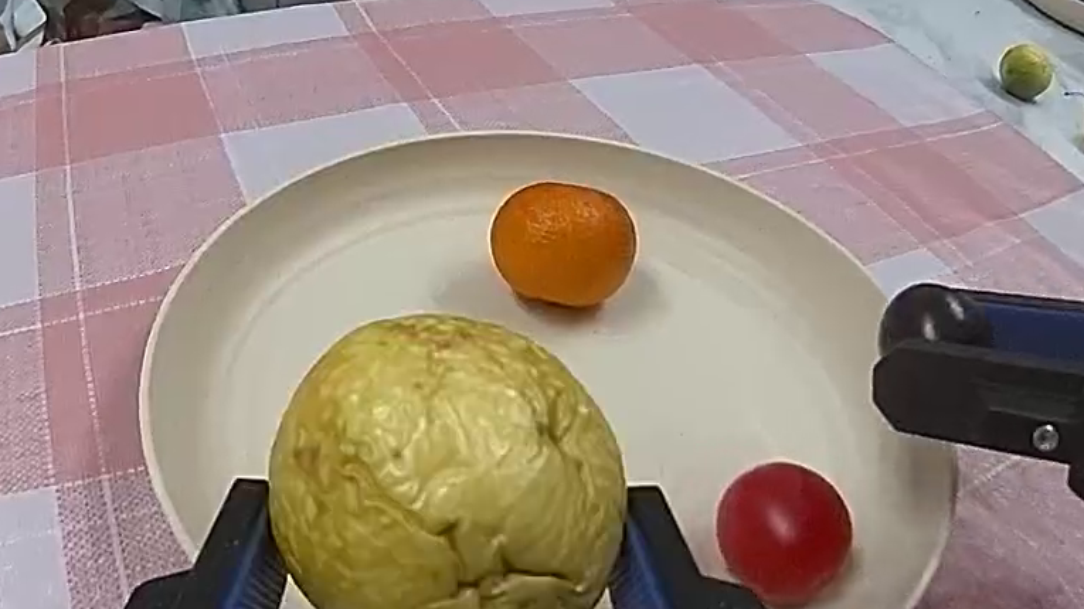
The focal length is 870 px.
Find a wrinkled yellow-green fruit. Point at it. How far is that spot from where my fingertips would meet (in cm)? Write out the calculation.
Where the fingertips would meet: at (442, 502), depth: about 13.1 cm
Wrinkled yellow-green fruit: at (449, 487), depth: about 8.9 cm
Ahead = object depth - fingertip depth = 8.9 - 13.1 = -4.2 cm
Right of the fingertips: about 0.1 cm
Down from the fingertips: about -1.3 cm
Distance = sqrt(ahead^2 + right^2 + down^2) = sqrt((-4.2)^2 + 0.1^2 + (-1.3)^2) = 4.4 cm
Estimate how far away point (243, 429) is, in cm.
20.2
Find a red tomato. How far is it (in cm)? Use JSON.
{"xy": [782, 530], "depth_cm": 16.2}
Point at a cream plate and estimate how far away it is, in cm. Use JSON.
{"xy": [315, 312], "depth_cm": 23.5}
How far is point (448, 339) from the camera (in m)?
0.107
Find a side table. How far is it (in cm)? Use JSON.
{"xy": [937, 13], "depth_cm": 77.1}
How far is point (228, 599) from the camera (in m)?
0.090
